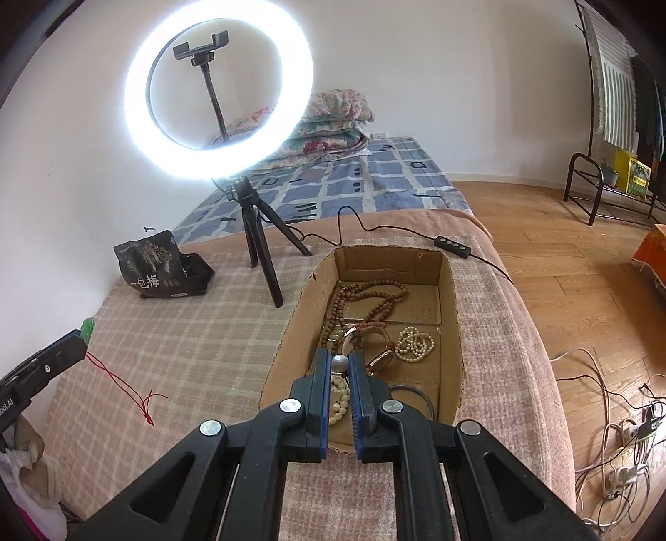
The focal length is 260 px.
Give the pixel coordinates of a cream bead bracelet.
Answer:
[416,343]

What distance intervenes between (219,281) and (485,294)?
0.47 meters

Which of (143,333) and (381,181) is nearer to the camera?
(143,333)

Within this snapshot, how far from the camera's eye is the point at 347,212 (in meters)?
0.62

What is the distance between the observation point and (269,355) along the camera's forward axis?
12.86 inches

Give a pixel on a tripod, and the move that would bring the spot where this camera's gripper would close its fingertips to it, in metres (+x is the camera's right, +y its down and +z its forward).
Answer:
(258, 246), offset (-0.118, -0.102, 0.248)

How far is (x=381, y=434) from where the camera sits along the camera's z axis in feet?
0.23

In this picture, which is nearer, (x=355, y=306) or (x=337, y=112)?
(x=355, y=306)

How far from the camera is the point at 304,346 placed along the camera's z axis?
0.953 feet

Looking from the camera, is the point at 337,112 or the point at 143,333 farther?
the point at 337,112

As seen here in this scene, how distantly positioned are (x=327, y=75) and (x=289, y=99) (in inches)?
52.13

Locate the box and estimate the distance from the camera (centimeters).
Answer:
(287, 333), 26.7 centimeters

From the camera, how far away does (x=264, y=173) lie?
1.07 m

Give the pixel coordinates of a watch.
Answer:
[375, 350]

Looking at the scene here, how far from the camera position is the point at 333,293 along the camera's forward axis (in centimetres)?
37.7

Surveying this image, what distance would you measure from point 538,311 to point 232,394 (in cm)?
87.2

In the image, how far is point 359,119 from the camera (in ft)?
2.92

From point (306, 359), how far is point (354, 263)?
0.16 m

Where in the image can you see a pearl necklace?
(340,400)

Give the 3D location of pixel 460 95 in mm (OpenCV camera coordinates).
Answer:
(743, -1146, 1055)

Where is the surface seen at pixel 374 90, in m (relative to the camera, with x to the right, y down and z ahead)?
(0.225, -1.148, 1.139)

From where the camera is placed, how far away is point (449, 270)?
291mm

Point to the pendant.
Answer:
[88, 327]
